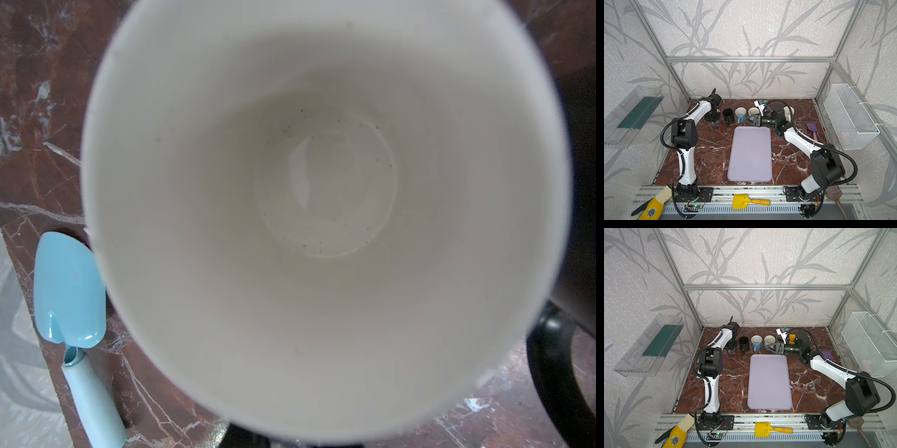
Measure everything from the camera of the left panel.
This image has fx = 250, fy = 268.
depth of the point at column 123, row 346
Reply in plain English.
8.5 inches, roughly.

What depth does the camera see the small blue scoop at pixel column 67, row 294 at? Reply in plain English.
About 7.4 inches from the camera.

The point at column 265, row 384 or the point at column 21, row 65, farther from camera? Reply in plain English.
The point at column 21, row 65 is more distant.

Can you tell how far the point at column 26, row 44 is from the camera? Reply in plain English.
Looks like 6.0 inches.

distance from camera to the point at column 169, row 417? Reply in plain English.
Looks like 9.0 inches.

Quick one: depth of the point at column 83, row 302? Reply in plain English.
Around 7.5 inches.

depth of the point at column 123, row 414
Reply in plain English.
9.7 inches, roughly.

